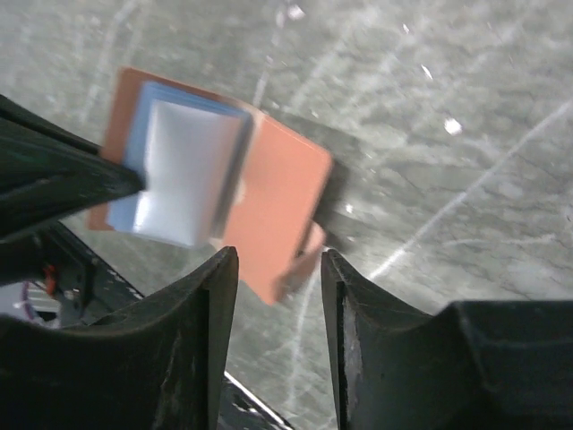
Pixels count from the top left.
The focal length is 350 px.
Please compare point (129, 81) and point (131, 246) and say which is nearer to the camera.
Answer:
point (129, 81)
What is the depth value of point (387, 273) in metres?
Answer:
0.196 m
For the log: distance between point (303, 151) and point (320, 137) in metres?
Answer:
0.024 m
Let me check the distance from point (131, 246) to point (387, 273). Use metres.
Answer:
0.237 m
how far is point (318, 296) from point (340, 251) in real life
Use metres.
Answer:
0.035 m
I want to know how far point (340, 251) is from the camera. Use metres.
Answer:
0.210 m
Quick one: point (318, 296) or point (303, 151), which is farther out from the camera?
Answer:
point (318, 296)
